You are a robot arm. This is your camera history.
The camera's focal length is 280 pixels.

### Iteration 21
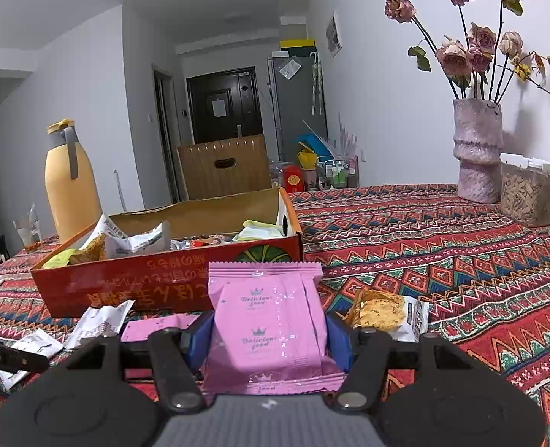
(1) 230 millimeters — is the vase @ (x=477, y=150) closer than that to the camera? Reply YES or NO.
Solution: NO
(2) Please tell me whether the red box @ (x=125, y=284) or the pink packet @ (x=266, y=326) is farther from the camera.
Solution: red box
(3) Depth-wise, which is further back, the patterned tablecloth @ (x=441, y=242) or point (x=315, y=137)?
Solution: point (x=315, y=137)

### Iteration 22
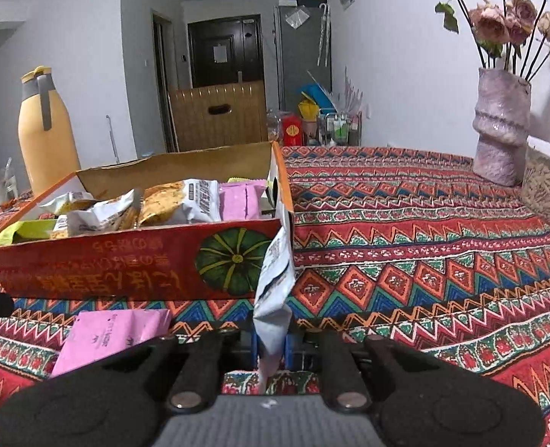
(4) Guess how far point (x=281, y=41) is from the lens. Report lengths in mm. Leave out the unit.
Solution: 2476
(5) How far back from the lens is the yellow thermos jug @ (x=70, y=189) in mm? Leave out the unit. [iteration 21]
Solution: 542
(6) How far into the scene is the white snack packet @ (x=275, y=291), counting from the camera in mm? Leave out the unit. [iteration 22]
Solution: 99
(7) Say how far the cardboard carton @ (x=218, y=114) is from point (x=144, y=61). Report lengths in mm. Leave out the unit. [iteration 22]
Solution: 2374
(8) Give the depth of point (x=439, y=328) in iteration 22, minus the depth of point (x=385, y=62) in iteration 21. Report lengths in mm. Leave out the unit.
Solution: -1034
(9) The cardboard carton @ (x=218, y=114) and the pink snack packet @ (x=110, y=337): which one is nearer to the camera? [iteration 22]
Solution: pink snack packet
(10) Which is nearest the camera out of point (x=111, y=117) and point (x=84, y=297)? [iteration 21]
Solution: point (x=84, y=297)
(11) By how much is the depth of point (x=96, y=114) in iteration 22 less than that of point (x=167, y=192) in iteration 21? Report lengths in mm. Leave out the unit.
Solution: 1128
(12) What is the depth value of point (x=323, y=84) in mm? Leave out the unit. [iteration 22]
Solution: 2696
